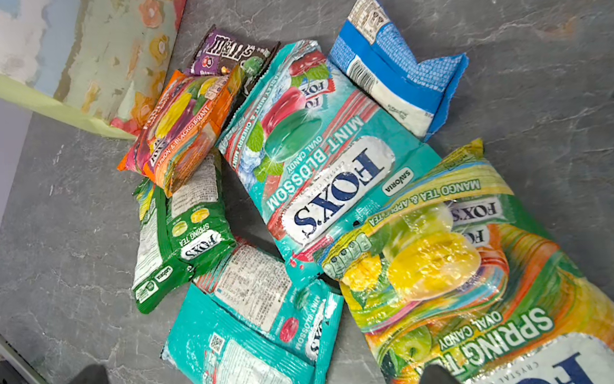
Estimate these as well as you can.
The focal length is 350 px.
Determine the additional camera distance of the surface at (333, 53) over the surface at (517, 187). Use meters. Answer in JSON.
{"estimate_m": 0.069}
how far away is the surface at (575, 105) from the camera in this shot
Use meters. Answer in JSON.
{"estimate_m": 0.240}
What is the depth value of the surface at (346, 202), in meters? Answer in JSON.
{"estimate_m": 0.268}
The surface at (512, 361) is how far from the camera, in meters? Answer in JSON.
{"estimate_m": 0.201}
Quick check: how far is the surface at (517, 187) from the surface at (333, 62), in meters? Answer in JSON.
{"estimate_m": 0.165}
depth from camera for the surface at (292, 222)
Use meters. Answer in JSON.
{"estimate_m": 0.279}
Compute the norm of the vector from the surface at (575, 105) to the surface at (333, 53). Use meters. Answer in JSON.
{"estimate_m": 0.170}
